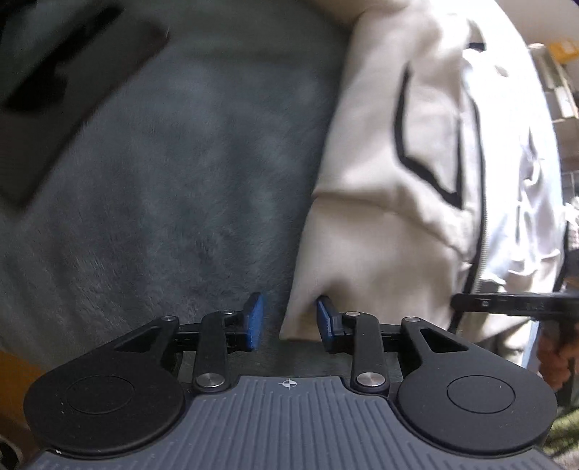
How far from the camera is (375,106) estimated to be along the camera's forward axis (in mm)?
163

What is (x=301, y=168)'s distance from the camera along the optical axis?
161 millimetres

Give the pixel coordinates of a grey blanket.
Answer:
[174, 174]

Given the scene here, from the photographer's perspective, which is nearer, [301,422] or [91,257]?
[301,422]

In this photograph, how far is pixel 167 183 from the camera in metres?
0.133

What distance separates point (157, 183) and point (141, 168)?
0.013 m

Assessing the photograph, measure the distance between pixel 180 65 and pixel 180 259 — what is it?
4.60 inches

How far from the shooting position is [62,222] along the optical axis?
107 mm

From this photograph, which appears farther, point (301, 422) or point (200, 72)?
point (200, 72)

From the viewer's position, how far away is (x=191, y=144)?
13.7cm

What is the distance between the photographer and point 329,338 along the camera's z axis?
0.321ft

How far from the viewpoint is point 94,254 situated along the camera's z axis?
0.381 ft

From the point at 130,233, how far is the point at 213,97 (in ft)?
0.295

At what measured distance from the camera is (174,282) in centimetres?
13.6

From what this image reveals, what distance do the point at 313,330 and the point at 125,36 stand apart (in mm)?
226

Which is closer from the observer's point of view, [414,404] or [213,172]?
[414,404]

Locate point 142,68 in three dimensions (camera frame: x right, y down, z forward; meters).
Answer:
(-0.089, -0.103, 0.122)

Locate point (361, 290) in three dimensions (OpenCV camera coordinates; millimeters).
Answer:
(43, 30, 158)
